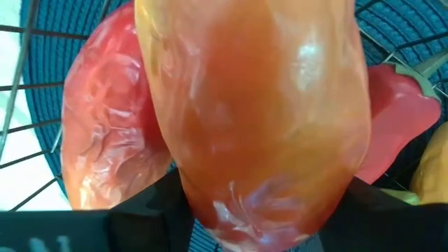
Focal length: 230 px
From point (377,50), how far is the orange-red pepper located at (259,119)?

It's about 9.9 cm.

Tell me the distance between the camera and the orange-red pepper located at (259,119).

Roughly 6.0 cm from the viewpoint.

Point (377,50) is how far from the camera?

It's 11.8 cm away.

